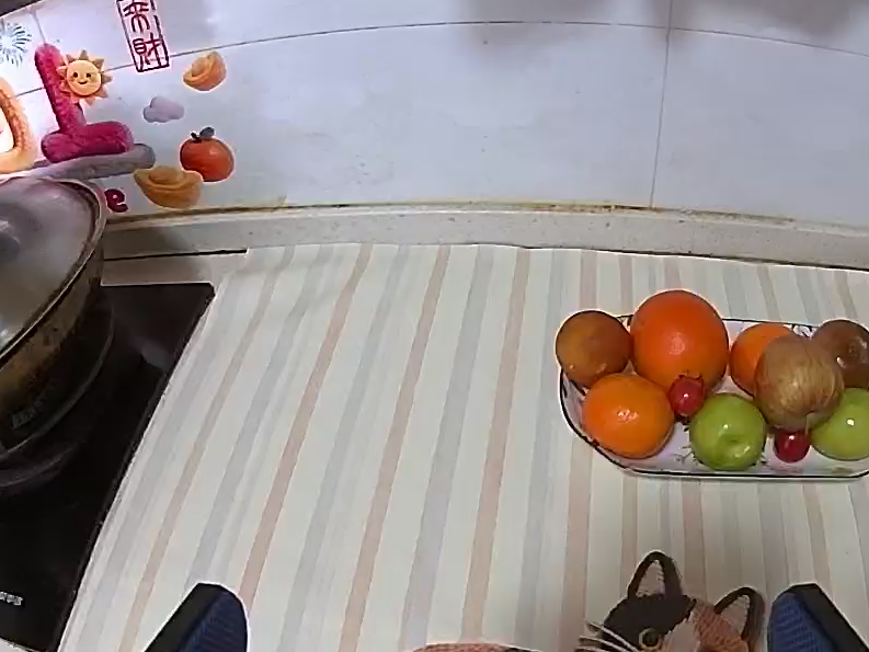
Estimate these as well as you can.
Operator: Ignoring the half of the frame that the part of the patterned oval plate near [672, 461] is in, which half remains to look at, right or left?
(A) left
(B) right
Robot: A
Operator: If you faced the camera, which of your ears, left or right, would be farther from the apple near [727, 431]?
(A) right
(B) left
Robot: A
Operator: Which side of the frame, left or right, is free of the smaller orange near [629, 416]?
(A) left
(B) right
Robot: A
